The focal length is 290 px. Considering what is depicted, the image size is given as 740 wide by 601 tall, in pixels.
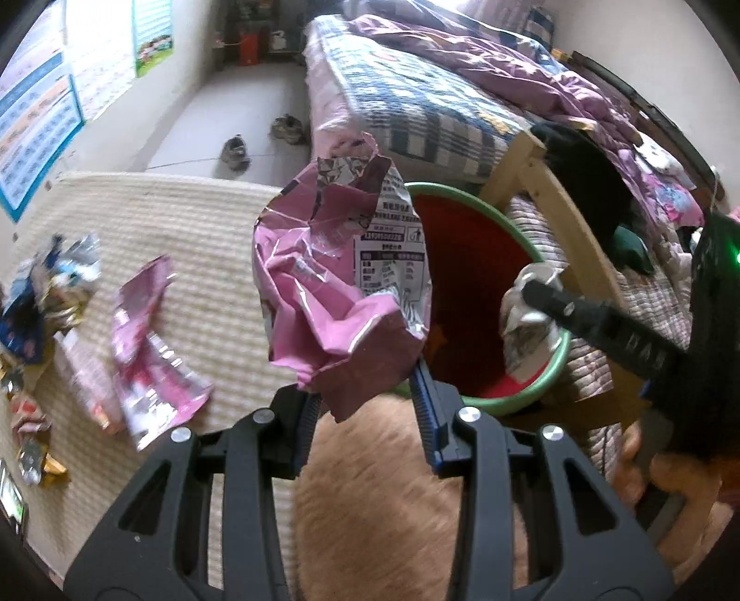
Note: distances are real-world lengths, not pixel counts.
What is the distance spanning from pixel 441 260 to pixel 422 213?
0.299 feet

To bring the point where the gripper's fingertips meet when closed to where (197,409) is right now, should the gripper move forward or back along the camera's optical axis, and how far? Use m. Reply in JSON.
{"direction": "forward", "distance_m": 0.034}

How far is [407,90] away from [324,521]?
560 mm

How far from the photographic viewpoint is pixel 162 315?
199mm

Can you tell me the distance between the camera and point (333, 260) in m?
0.101

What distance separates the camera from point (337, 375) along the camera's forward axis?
86mm

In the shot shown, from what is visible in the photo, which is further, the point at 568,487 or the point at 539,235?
the point at 539,235

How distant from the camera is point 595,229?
437 mm

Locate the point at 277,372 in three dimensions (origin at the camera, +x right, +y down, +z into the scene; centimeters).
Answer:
(-6.9, 6.2, 20.3)

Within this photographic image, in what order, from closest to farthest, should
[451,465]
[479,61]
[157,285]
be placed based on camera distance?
[451,465], [157,285], [479,61]

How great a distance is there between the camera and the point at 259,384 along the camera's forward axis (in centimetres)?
19.5

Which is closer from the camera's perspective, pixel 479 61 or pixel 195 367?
pixel 195 367

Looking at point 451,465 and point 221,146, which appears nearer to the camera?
point 451,465

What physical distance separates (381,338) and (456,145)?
431 mm

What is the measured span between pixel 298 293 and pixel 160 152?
4.489ft

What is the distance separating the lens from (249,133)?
1.053m

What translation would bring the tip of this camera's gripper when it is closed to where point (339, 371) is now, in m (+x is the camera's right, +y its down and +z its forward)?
(-0.009, -0.010, -0.046)

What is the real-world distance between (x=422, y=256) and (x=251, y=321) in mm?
163

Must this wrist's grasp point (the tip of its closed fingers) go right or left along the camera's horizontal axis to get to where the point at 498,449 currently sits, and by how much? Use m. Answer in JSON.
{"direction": "right", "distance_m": 0.034}

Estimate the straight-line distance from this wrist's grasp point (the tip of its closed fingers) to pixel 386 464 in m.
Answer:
0.066

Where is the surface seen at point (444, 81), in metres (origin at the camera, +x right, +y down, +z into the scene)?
(0.191, -0.527, 0.556)

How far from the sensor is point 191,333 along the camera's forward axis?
0.655 feet

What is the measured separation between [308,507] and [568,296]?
0.193 meters

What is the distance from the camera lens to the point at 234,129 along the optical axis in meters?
1.056

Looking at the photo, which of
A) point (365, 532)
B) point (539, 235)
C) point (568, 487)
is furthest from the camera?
point (539, 235)

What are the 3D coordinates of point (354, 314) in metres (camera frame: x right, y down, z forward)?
(-0.004, 0.008, 0.093)

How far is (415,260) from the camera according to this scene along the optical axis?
0.109 m
